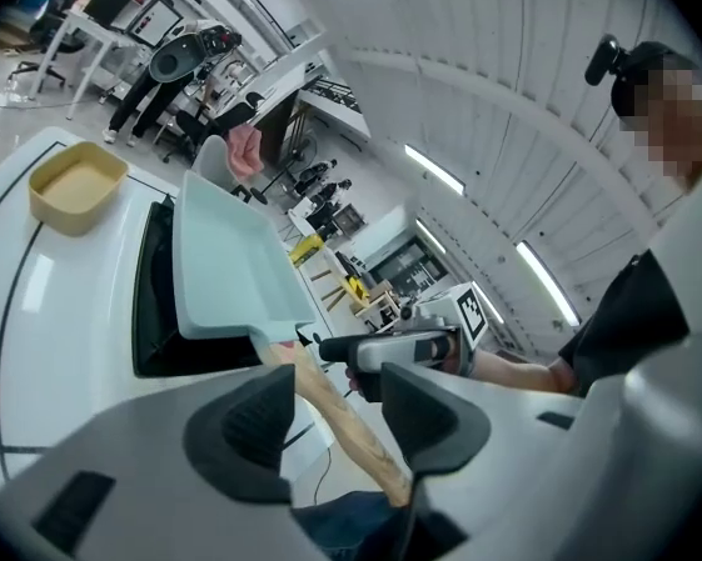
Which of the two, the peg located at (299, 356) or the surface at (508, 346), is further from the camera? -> This photo doesn't show any peg.
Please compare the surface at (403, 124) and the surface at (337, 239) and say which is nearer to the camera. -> The surface at (403, 124), by the look of it.
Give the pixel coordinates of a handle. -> (402, 352)
